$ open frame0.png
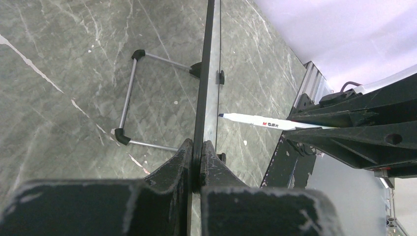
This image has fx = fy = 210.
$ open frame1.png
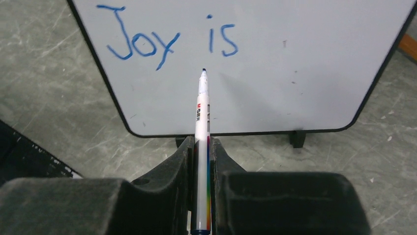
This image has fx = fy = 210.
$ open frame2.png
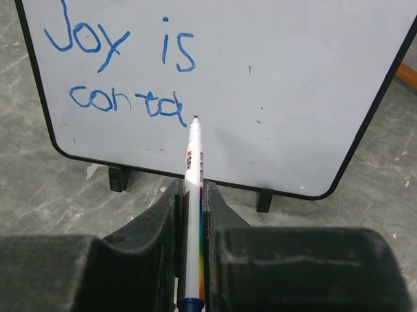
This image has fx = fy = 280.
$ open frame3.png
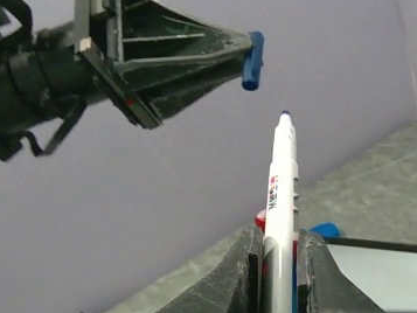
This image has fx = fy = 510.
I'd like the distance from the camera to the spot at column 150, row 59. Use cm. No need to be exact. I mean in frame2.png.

It's about 23 cm away.

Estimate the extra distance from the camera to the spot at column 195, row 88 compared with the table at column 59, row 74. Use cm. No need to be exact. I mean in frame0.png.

I'd say 12 cm.

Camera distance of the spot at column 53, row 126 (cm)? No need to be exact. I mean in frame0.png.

It's roughly 25 cm from the lens.

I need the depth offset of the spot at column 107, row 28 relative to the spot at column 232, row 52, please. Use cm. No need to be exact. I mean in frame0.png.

I'd say -17 cm.

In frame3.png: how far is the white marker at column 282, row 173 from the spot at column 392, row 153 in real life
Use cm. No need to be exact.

Looks like 73 cm.

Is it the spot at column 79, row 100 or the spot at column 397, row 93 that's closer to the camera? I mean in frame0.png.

Looks like the spot at column 397, row 93.

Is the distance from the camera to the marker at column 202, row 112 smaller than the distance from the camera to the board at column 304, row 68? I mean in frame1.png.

yep

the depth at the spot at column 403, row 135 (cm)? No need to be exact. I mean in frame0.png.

Looks like 15 cm.

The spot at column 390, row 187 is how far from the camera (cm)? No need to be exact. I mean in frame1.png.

Approximately 30 cm.

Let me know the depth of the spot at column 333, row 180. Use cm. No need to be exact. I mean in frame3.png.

Its depth is about 84 cm.

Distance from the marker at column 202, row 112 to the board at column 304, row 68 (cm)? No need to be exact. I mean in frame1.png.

Estimated: 13 cm.

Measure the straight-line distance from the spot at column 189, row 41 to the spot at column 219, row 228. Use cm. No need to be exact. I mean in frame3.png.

Estimated: 55 cm.

